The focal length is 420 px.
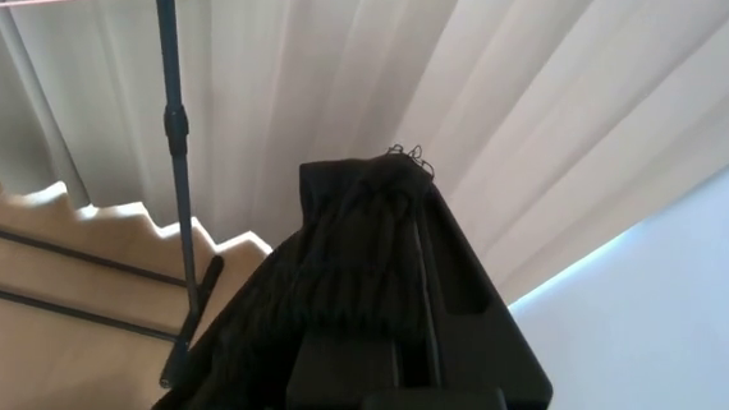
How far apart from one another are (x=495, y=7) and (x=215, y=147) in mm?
710

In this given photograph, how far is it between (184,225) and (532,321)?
1.055m

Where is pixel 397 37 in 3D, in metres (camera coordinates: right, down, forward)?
(0.058, -0.296, 0.735)

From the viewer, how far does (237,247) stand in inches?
56.07

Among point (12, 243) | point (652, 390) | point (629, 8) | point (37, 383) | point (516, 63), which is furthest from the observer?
point (12, 243)

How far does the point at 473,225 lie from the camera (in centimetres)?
111.5

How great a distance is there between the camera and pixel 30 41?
0.827 m

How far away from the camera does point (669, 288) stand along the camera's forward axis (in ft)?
2.869

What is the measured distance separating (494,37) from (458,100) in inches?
5.58

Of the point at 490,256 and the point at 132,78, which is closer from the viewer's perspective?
the point at 132,78

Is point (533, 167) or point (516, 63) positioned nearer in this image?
point (516, 63)

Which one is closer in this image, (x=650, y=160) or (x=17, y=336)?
(x=650, y=160)

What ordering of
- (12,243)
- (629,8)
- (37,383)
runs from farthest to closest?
(12,243), (37,383), (629,8)

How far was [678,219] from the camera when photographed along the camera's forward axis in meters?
0.903

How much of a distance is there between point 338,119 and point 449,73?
260mm

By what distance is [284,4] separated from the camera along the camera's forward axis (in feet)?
2.457

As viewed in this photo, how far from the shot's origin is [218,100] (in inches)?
35.65

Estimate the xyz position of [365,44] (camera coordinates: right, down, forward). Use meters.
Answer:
(0.001, -0.291, 0.752)

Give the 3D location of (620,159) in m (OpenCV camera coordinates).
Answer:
(0.524, -0.094, 0.851)

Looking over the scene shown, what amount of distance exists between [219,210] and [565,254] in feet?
3.277

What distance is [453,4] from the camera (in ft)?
2.176

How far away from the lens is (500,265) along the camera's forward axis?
1.243 meters

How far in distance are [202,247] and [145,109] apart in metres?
0.557
